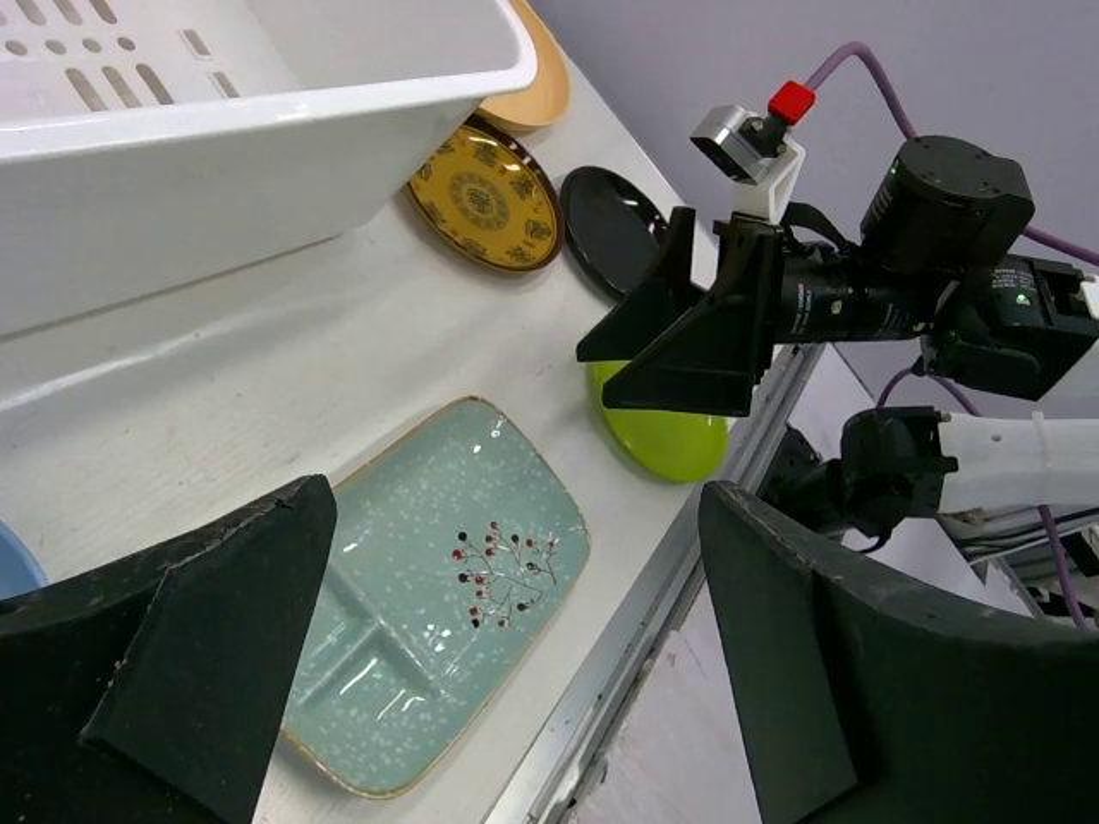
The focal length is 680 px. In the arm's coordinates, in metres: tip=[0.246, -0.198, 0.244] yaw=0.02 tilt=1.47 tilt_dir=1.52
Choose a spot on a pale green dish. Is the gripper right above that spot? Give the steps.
Pale green dish: pixel (399, 670)
Going straight down, the gripper lands at: (237, 666)
Offset right in the image ≈ 0.078 m
Offset up in the image ≈ 0.007 m
Image right, in the arm's axes = (cos(yaw), sin(yaw)) = (cos(0.02), sin(0.02)) = (1.000, 0.020)
Image up, in the arm's axes = (-sin(yaw), cos(yaw)) = (-0.020, 1.000)
Move = offset right × image right + offset up × image up = 0.078 × (1.000, 0.020) + 0.007 × (-0.020, 1.000) = (0.078, 0.009) m
Target = tip + move = (0.246, -0.198) + (0.078, 0.009) = (0.324, -0.189) m
Length of the move = √(0.078² + 0.009²) = 0.079 m
Lined up (within 0.02 m)? 0.079 ≥ 0.02, so no
